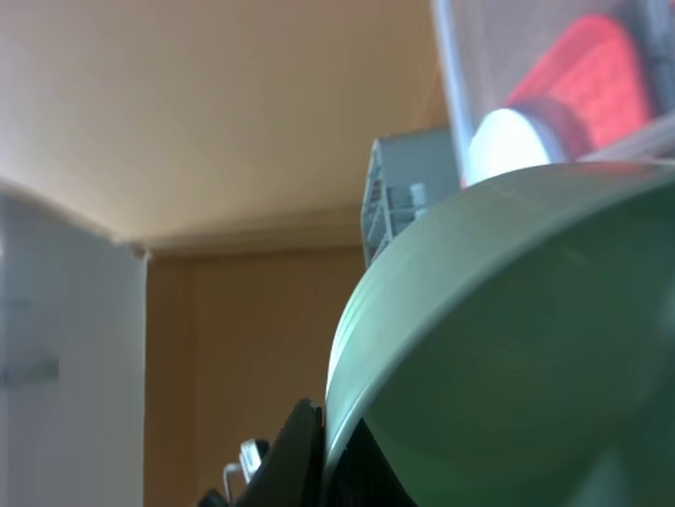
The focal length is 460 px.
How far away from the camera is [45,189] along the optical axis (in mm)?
834

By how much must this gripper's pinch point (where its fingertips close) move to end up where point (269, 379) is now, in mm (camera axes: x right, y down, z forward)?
(-168, 280, 1043)

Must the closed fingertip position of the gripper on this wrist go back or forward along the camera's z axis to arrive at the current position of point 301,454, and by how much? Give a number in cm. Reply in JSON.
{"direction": "back", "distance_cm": 2.7}

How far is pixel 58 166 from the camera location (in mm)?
759

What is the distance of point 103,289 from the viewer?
2.370 metres

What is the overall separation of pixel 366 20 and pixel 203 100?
0.248m

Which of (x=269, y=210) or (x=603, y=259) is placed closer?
(x=603, y=259)

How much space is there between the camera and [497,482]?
0.452ft

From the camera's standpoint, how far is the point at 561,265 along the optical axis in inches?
4.71

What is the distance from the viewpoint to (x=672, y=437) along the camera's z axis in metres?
0.129

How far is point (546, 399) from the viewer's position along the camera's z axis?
136 mm

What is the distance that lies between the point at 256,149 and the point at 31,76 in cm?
33.1

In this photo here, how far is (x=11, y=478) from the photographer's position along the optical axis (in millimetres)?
2164

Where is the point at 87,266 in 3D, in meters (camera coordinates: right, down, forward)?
(-1.336, 0.071, 2.394)

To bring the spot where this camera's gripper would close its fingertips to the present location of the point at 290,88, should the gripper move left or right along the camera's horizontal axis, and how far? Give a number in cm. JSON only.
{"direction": "left", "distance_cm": 6.2}

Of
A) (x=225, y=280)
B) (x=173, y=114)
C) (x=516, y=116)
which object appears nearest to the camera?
(x=516, y=116)

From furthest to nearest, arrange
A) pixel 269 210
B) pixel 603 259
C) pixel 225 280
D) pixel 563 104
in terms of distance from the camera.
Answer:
pixel 225 280
pixel 269 210
pixel 563 104
pixel 603 259

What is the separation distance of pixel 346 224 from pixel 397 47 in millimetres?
623

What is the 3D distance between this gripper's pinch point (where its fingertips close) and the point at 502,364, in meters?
0.062

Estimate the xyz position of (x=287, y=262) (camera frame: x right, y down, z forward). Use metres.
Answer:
(-0.132, 0.024, 1.207)

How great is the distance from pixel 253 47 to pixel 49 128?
13.62 inches

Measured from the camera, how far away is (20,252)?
2406mm

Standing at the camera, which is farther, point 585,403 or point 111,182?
point 111,182

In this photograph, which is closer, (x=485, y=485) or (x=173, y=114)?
(x=485, y=485)

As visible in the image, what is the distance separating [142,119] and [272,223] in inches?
19.86

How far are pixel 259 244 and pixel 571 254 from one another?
3.709 feet

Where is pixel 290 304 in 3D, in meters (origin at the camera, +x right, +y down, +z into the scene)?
(-0.122, 0.132, 1.179)
